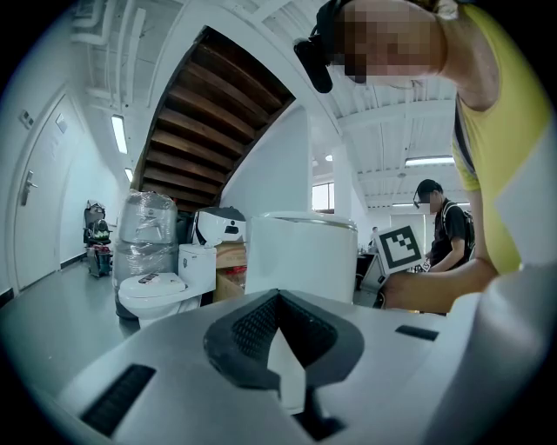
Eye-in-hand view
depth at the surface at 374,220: 5.01 m
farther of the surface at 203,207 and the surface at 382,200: the surface at 382,200
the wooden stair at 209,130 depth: 1.33 m
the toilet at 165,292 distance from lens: 0.62 m
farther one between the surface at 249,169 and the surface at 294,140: the surface at 249,169
